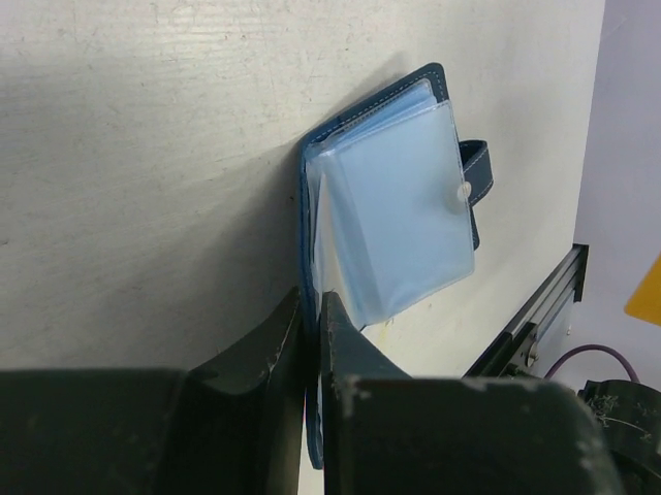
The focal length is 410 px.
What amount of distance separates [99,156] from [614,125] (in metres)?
0.59

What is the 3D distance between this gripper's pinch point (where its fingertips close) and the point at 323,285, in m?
0.02

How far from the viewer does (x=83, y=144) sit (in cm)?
10.4

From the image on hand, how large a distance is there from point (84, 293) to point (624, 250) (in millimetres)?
644

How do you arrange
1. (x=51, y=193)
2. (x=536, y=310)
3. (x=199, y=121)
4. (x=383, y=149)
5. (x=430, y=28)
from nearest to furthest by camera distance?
(x=51, y=193) < (x=199, y=121) < (x=383, y=149) < (x=430, y=28) < (x=536, y=310)

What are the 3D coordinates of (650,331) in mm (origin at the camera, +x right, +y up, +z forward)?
(454, -112, 565)

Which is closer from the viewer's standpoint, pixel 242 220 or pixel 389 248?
pixel 242 220

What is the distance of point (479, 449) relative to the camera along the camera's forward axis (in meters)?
0.03

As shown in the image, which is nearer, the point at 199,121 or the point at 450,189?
the point at 199,121

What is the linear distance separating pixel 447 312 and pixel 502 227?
0.10 m

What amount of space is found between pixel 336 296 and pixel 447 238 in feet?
0.25

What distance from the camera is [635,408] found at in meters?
0.32

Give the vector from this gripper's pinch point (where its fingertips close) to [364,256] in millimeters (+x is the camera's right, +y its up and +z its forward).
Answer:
(20, 15, 24)

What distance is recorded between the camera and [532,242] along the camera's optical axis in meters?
0.40

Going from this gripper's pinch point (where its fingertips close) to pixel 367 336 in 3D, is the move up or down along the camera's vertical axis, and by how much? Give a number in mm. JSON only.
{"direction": "down", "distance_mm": 28}

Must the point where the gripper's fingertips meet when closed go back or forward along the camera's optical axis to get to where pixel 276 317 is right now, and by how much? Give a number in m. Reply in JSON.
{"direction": "back", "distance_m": 0.039}

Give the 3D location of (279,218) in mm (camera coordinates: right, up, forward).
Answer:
(-19, 13, 157)

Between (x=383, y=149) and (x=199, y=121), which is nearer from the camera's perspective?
(x=199, y=121)

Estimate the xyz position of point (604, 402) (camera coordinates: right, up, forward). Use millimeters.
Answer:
(231, -126, 335)

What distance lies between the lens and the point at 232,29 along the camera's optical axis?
0.419ft

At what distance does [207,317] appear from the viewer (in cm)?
14.2

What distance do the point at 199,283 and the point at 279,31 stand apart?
3.60 inches

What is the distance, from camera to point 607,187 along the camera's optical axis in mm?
529

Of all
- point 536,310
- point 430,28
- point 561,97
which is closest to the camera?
point 430,28

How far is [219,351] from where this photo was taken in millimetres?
149

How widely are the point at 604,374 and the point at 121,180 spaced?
73.8 centimetres

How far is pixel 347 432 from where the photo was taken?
3.1 centimetres
